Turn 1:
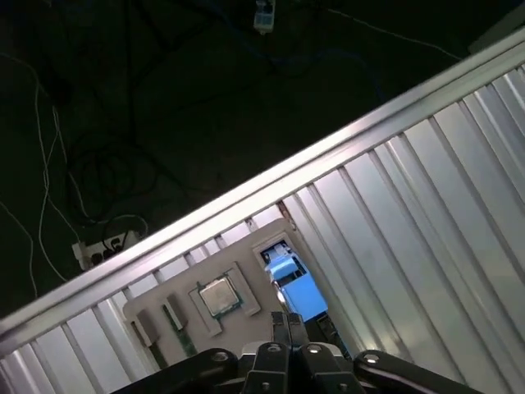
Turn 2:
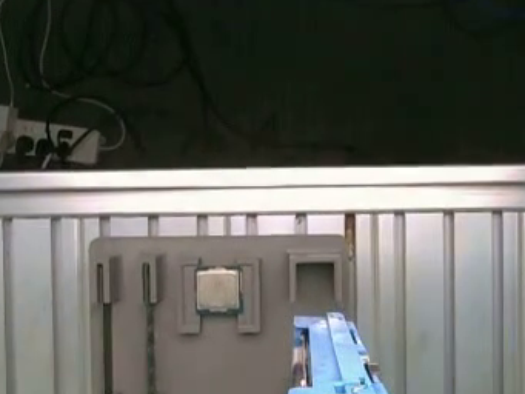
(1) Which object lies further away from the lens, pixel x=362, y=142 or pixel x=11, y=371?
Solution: Pixel x=362, y=142
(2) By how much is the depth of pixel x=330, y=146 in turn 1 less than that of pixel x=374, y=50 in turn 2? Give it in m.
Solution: 0.949 m
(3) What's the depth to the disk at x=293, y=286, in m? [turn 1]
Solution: 0.206 m
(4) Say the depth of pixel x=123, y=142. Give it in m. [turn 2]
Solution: 1.339 m
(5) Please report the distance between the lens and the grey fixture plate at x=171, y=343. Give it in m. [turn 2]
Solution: 0.487 m
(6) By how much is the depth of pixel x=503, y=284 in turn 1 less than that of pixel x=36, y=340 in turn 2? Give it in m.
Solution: 0.139 m
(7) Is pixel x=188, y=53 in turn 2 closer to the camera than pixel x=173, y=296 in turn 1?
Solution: No
